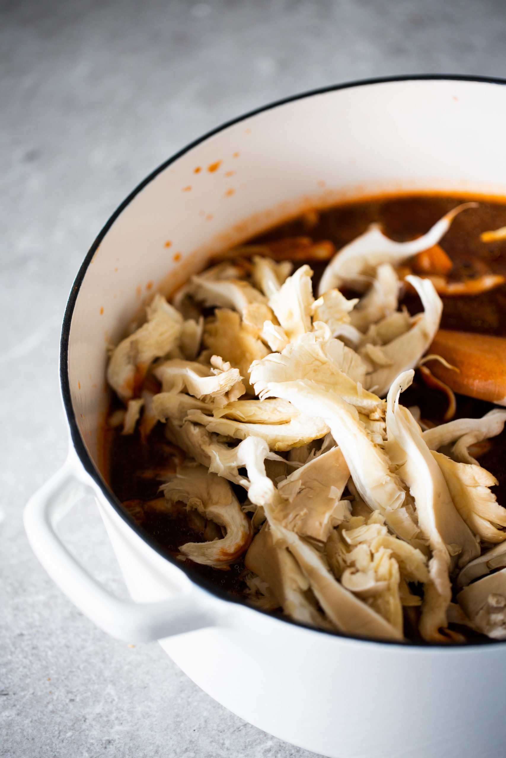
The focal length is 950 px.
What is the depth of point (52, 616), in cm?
53.6
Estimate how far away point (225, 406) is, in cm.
48.8
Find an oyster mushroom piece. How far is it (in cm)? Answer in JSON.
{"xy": [428, 509], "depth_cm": 43.6}
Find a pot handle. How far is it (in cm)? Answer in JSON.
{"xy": [87, 586], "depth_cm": 38.1}
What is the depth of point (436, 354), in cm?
55.7
